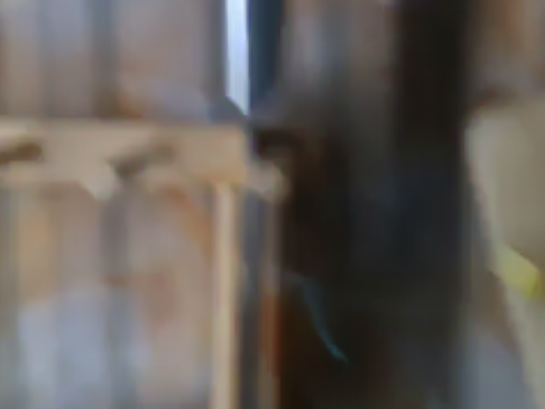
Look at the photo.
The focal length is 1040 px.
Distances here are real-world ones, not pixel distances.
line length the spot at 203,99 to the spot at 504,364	14.1 cm
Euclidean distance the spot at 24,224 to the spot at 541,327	18.2 cm
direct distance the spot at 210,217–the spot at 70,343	6.9 cm
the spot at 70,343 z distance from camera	37.5 cm
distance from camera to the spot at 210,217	36.4 cm
